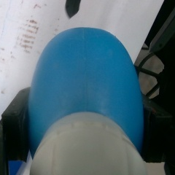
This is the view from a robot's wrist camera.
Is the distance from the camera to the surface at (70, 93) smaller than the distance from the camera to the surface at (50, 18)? Yes
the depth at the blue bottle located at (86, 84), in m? Roughly 0.07m.
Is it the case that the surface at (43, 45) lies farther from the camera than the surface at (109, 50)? Yes
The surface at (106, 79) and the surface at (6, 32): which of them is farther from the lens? It's the surface at (6, 32).
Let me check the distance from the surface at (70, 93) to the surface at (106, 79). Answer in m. I'd say 0.02m.
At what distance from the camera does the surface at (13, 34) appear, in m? The surface at (13, 34) sits about 0.34m away.
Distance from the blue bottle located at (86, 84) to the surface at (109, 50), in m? About 0.02m.
